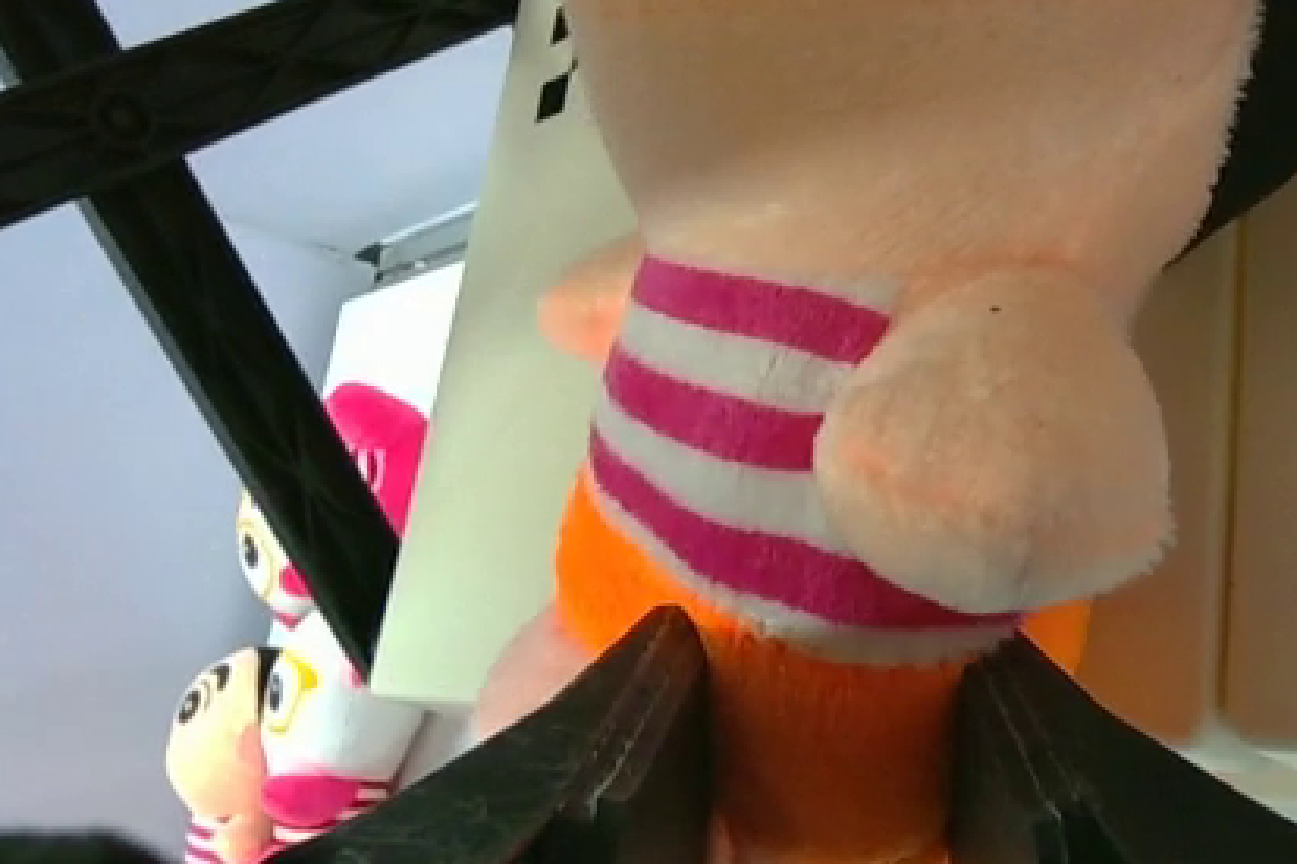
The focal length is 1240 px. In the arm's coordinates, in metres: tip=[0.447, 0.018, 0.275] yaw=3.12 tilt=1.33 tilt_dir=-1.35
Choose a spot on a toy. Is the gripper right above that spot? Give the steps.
Toy: at (912, 39)
Where the gripper would land: (808, 613)
Gap right in the image ≈ 0.049 m
Gap up in the image ≈ 0.034 m
Image right, in the arm's axes = (cos(yaw), sin(yaw)) = (cos(3.12), sin(3.12)) = (-1.000, 0.022)
Image up, in the arm's axes = (-sin(yaw), cos(yaw)) = (-0.022, -1.000)
Move = gap right * image right + gap up * image up = 0.049 * (-1.000, 0.022) + 0.034 * (-0.022, -1.000) = (-0.050, -0.033) m
New position = tip + move = (0.447, 0.018) + (-0.050, -0.033) = (0.397, -0.015) m
Distance to move = sqrt((-0.050)^2 + (-0.033)^2) = 0.060 m
Lined up (within 0.02 m)? 0.060 >= 0.02, so no
